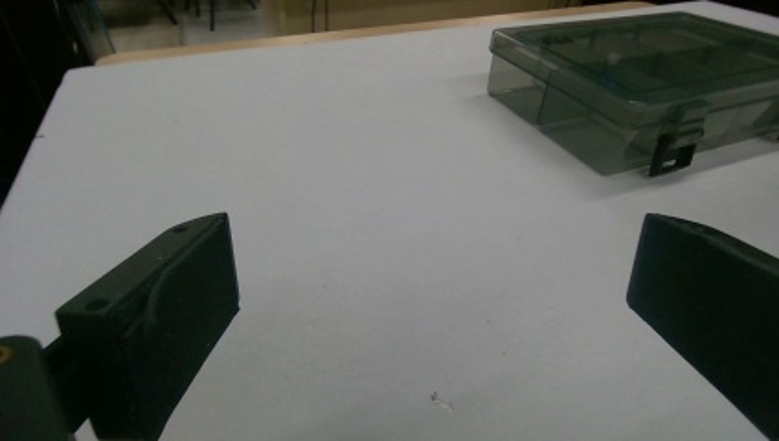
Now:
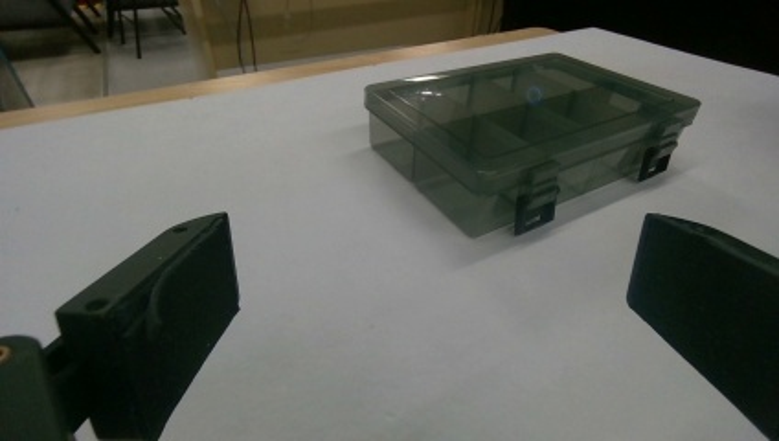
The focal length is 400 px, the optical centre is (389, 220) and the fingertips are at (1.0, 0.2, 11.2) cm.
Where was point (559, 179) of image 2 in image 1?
[705, 121]
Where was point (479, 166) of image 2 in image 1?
[629, 98]
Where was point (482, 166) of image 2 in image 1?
[632, 98]
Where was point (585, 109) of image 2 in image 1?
[721, 61]
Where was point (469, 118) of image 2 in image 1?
[602, 63]
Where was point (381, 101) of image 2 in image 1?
[511, 43]
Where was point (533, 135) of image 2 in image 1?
[673, 79]
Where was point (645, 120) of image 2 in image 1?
out of view
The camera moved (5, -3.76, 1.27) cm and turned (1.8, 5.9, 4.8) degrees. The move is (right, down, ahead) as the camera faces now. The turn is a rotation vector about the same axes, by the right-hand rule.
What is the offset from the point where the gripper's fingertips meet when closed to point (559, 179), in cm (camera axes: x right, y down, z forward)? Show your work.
In image 1: (705, 121)
Lens distortion: small
Without the rotation = (705, 121) rotated by (-1.8, -5.9, -4.8) degrees = (633, 118)
Shift in x = 633 - 559 = 74 px
Pixels from centre = 633 - 389 = 244 px
Depth = (focal length · move right - pixels from centre · move ahead) / shift = (400 · 5 - 244 · 1.27) / 74 = (2000 - 309.88) / 74 = 1690.12 / 74 = 22.8 cm
Right of the camera = (x - centre x) · depth / focal length = (559 - 389) · 22.8 / 400 = 9.7 cm
Down from the camera = (y - centre y) · depth / focal length = (179 - 220) · 22.8 / 400 = -2.3 cm
Offset = (right, down, depth) - fingertips = (9.7, -2.3, 22.8) - (1.0, 0.2, 11.2) = (8.7, -2.5, 11.6) cm
Between the fingers? no
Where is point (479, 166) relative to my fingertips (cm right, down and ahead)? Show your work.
In image 1: (629, 98)
Lens distortion: small
Without the rotation = (629, 98) rotated by (-1.8, -5.9, -4.8) degrees = (565, 101)
Shift in x = 565 - 479 = 86 px
Pixels from centre = 565 - 389 = 176 px
Depth = (focal length · move right - pixels from centre · move ahead) / shift = (400 · 5 - 176 · 1.27) / 86 = (2000 - 223.52) / 86 = 1776.48 / 86 = 20.7 cm
Right of the camera = (x - centre x) · depth / focal length = (479 - 389) · 20.7 / 400 = 4.7 cm
Down from the camera = (y - centre y) · depth / focal length = (166 - 220) · 20.7 / 400 = -2.8 cm
Offset = (right, down, depth) - fingertips = (4.7, -2.8, 20.7) - (1.0, 0.2, 11.2) = (3.7, -3.0, 9.5) cm
Between the fingers? no
